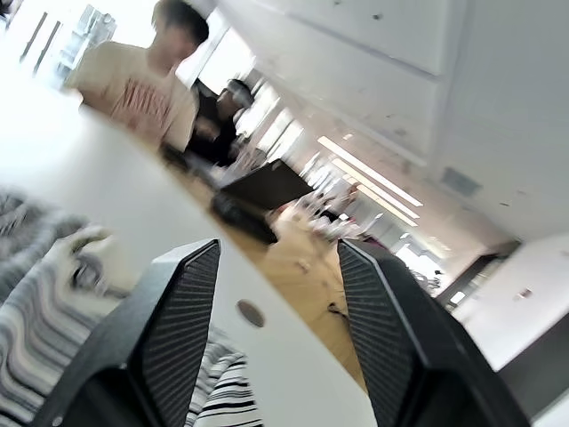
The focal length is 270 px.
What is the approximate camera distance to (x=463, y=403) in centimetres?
4.7

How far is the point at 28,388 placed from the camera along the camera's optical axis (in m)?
0.144

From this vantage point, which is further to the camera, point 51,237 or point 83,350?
point 51,237

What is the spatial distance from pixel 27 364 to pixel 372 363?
192 mm

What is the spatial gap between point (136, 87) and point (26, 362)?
1.023 m

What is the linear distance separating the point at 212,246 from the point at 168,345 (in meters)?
0.038

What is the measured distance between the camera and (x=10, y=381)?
13.8cm

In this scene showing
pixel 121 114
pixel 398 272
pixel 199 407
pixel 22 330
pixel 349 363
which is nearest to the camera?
pixel 398 272

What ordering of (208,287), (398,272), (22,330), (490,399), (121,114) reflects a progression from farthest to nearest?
(121,114)
(22,330)
(208,287)
(398,272)
(490,399)

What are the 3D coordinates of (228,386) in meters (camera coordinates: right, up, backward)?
(-0.047, -0.134, -0.233)

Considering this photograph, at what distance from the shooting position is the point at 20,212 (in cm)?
23.6

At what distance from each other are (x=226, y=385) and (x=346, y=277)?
194mm

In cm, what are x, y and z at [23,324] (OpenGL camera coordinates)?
(-15.2, -5.5, -15.6)

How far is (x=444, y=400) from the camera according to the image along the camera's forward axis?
0.050 m

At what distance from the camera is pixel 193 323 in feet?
0.252

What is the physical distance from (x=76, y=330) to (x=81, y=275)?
0.059 meters

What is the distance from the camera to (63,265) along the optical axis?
225mm

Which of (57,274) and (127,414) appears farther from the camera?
(57,274)

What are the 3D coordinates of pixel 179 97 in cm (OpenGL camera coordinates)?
(-37.6, 48.4, -98.5)

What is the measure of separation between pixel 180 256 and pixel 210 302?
0.93 inches

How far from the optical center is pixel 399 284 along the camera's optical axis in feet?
0.210

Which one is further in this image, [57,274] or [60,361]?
[57,274]

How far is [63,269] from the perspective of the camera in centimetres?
22.2
